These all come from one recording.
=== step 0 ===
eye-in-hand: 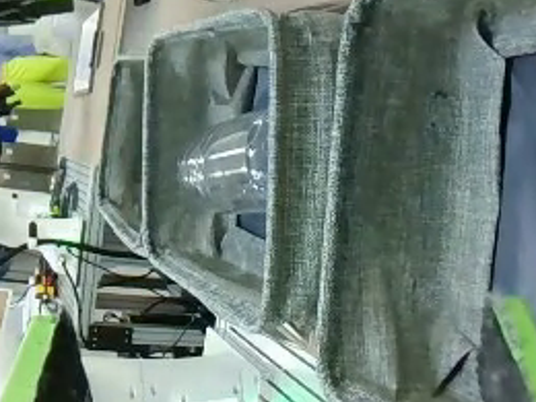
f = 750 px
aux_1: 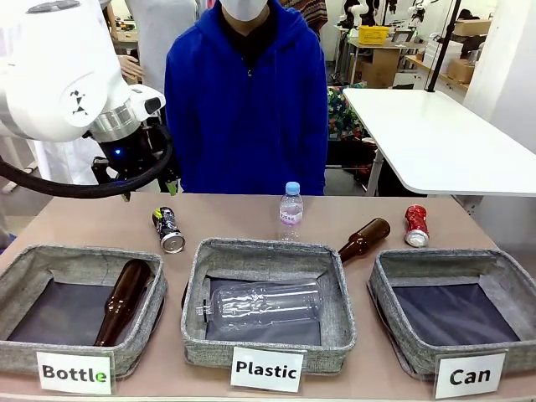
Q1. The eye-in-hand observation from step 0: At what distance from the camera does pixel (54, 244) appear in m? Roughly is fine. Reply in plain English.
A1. 2.39 metres.

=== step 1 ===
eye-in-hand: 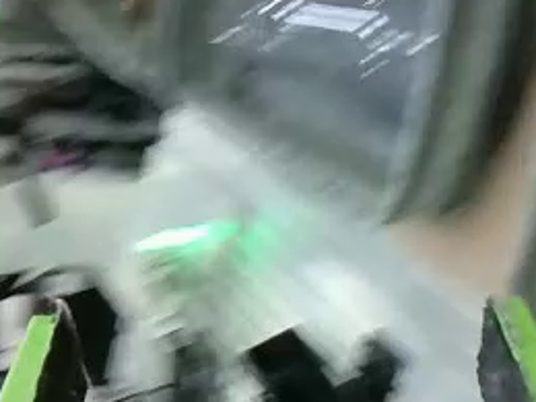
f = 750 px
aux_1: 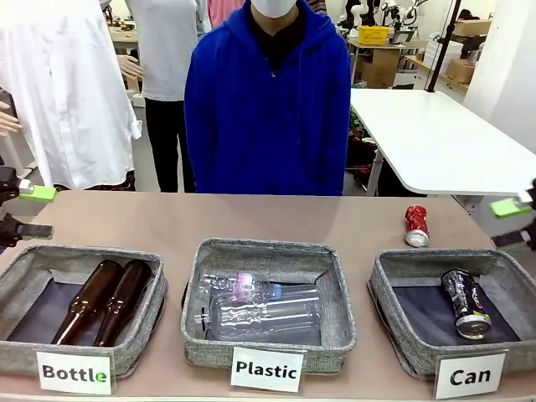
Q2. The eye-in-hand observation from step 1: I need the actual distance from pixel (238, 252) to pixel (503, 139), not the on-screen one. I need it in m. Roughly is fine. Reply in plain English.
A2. roughly 0.53 metres

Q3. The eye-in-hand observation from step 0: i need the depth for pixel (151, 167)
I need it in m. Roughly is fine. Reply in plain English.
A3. Pixel (151, 167) sits about 0.72 metres away.

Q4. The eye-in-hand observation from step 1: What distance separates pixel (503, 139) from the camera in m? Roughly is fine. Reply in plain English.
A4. 0.43 metres or so.

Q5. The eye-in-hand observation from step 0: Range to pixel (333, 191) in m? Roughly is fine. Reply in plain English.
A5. I'd estimate 0.39 metres.

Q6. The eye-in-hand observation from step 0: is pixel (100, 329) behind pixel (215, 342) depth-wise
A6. yes

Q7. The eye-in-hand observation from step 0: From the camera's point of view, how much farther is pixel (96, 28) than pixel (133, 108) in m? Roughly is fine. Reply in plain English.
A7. 1.61 metres.

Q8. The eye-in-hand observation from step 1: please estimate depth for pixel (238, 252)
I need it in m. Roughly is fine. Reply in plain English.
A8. 0.92 metres, roughly.

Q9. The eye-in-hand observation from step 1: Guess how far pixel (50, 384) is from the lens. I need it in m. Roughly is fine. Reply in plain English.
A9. 0.13 metres, roughly.

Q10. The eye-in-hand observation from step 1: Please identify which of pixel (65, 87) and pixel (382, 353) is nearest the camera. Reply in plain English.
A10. Pixel (382, 353) is nearer.

